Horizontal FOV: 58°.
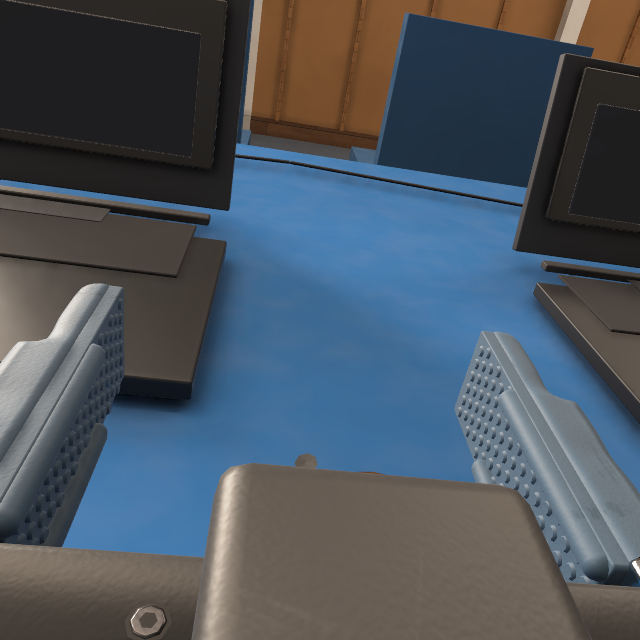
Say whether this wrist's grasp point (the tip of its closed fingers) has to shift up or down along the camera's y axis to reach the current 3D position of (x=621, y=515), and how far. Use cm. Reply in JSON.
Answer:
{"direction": "down", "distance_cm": 2.6}

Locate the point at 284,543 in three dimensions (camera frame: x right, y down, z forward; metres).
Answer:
(-0.003, 0.018, 0.047)

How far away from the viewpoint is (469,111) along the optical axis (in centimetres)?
148.9

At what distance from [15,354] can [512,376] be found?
11.0 cm

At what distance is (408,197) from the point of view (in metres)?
0.81

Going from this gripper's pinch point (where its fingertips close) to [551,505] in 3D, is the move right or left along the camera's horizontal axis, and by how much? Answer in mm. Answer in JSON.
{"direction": "right", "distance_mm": 48}

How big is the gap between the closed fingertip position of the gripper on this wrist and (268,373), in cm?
22.8

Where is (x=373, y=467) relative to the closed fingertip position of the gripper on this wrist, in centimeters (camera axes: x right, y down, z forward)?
(3.5, 7.4, 16.3)

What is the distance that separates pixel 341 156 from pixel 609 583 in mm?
4295

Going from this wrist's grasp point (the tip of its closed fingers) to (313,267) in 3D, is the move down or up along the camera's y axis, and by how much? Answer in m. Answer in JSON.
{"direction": "up", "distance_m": 0.059}

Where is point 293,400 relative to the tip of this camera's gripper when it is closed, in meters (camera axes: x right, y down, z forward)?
(-0.012, 0.042, 0.204)

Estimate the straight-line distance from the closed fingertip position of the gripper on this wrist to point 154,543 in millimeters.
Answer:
150

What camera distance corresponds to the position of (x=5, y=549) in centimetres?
6.7

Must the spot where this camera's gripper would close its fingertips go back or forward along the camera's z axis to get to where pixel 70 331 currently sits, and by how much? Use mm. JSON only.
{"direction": "back", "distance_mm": 34}

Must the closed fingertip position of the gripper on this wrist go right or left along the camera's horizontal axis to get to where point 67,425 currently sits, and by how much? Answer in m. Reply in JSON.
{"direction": "left", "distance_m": 0.040}

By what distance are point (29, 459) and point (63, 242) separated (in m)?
0.40

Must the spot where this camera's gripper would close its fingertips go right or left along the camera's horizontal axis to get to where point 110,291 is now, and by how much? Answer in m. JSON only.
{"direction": "left", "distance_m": 0.047}

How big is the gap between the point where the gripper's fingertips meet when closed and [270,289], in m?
0.34

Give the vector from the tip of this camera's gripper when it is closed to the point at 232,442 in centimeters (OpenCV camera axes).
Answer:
(-4.4, 6.0, 16.2)

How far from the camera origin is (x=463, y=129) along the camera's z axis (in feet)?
4.96
